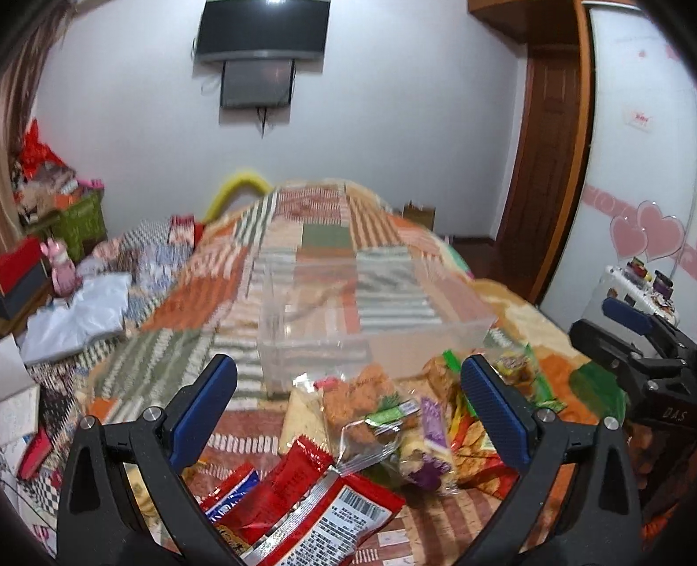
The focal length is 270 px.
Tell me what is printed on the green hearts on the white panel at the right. The hearts are pink, not green.
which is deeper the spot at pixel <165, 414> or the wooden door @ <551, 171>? the wooden door @ <551, 171>
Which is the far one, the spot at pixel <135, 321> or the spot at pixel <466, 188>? the spot at pixel <466, 188>
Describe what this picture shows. A gripper with blue pads is held over packaged snacks and a clear plastic container on a patchwork-patterned bedspread in a bedroom.
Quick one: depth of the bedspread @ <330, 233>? 60.8 cm
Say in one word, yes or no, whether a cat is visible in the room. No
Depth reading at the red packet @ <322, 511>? 11.5 cm
